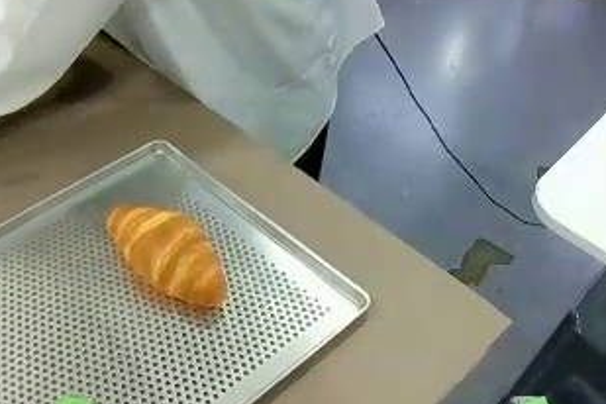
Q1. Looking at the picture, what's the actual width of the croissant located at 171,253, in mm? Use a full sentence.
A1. A grasp on the croissant located at 171,253 requires a jaw opening of about 75mm.

